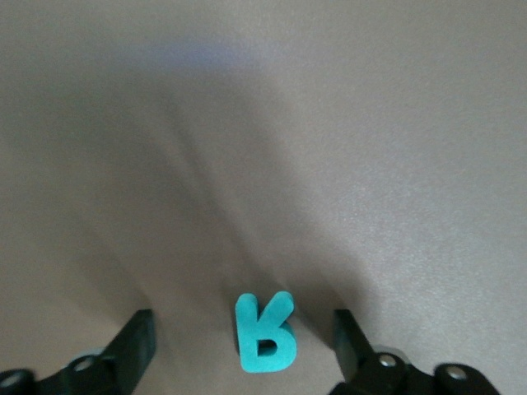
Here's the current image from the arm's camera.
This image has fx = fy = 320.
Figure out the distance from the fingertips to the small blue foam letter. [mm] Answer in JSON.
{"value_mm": 28}
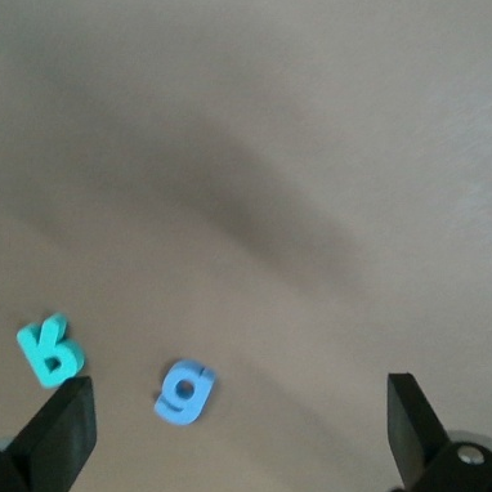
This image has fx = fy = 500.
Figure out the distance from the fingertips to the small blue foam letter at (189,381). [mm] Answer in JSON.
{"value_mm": 105}
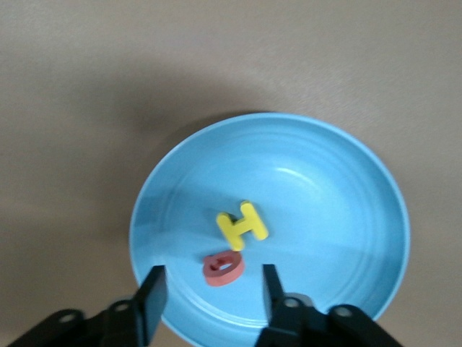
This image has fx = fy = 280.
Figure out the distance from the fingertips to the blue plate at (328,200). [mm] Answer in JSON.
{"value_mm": 100}
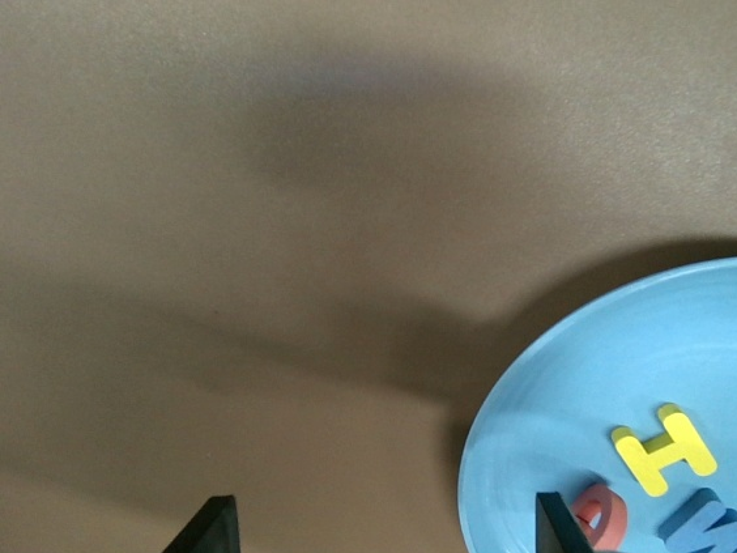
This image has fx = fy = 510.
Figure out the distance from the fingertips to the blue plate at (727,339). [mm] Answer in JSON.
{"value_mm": 135}
